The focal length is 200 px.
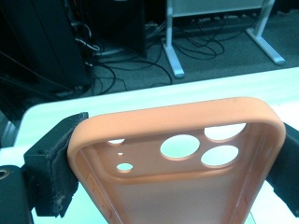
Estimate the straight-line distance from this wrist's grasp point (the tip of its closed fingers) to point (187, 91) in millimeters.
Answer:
259

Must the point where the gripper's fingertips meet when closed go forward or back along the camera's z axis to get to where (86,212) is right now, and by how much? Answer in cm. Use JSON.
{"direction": "forward", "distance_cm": 10.7}

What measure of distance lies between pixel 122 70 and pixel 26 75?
1.955 feet

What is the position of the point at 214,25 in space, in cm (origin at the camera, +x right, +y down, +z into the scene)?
(57.7, -76.8, 178.8)

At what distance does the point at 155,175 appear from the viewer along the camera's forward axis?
0.289 ft

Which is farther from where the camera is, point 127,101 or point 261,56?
point 261,56

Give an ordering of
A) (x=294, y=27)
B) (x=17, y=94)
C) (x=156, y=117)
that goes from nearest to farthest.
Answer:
1. (x=156, y=117)
2. (x=17, y=94)
3. (x=294, y=27)

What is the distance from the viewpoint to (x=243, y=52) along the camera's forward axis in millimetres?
1520

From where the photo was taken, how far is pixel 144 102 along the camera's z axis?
350 mm

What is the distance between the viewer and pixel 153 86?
1.352m

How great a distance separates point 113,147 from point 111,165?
0.011 m

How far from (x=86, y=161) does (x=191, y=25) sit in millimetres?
1947

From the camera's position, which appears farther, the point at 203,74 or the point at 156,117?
the point at 203,74

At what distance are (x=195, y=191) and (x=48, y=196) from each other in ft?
0.205

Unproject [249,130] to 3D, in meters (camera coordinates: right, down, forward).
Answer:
(0.036, 0.007, 0.073)

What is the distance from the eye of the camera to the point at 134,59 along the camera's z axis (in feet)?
5.061

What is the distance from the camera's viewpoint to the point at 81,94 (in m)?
1.308

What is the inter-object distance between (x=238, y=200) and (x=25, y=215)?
0.092m

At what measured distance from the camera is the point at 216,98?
0.347 metres

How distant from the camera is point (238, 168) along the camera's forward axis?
0.084 meters

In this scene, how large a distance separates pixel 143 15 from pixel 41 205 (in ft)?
3.971

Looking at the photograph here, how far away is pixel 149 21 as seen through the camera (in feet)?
5.737

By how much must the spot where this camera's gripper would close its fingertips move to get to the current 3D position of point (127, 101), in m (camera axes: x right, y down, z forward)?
(-0.049, -0.026, 0.239)

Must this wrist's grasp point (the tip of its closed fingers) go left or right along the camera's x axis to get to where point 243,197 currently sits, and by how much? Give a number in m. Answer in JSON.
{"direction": "right", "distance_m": 0.034}

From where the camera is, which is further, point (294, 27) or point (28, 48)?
point (294, 27)

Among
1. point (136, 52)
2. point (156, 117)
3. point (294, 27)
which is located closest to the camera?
point (156, 117)

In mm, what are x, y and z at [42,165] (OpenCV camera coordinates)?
(-34, 17, 65)
